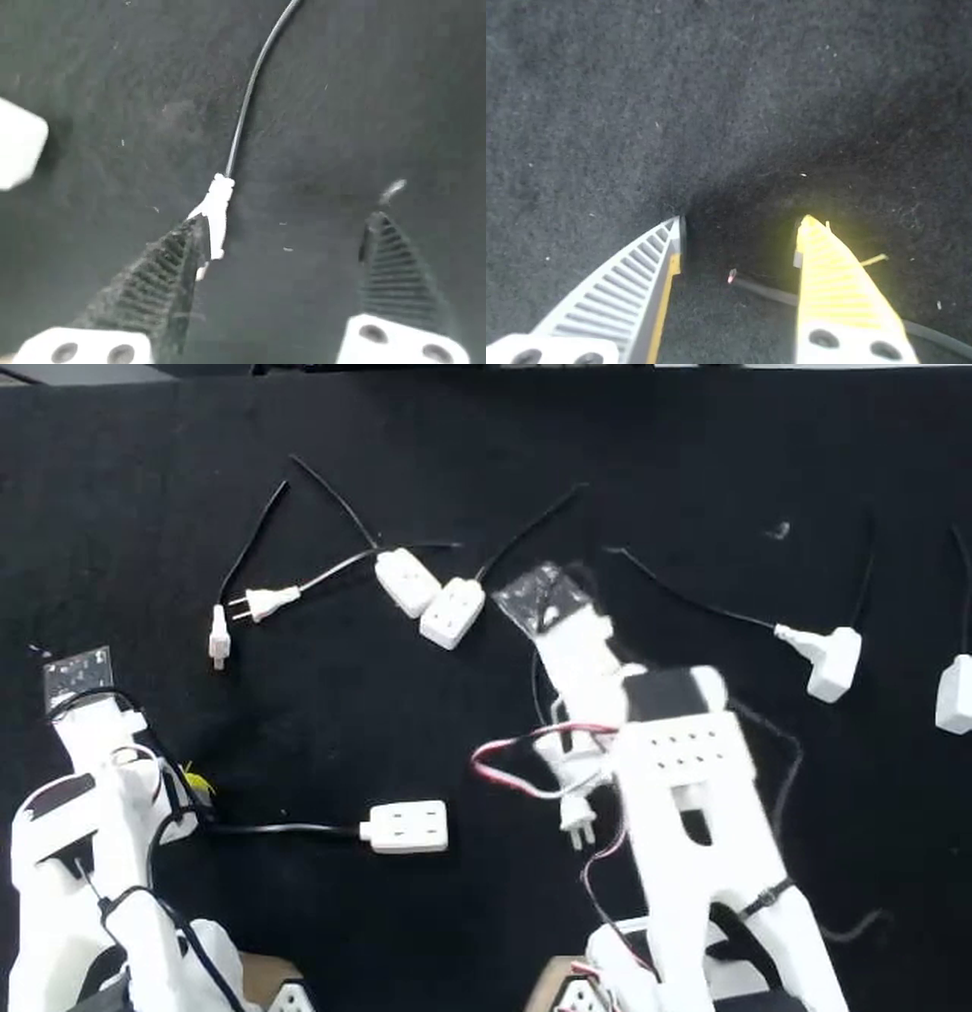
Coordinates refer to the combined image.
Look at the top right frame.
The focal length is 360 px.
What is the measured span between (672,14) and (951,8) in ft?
0.266

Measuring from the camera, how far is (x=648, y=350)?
0.079 m

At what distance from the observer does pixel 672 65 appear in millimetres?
108

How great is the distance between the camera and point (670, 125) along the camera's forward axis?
0.112 metres

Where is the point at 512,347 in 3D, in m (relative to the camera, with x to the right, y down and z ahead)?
(-0.040, 0.031, 0.066)

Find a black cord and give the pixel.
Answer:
(765, 292)

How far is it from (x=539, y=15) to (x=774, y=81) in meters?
0.073

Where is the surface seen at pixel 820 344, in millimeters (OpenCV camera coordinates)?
(19, 33, 74)

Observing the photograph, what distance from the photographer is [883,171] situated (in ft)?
0.380

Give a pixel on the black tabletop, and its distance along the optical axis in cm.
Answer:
(714, 88), 10.9 cm

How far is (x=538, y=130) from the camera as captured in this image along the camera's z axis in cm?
11.3

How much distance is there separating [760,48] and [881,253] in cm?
7.8

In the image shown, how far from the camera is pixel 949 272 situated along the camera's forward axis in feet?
0.405

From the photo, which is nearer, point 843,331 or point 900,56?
point 843,331

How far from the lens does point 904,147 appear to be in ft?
0.374

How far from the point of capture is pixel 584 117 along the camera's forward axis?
11.2 cm

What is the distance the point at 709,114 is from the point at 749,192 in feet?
0.092

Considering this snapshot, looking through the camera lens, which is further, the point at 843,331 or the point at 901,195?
the point at 901,195
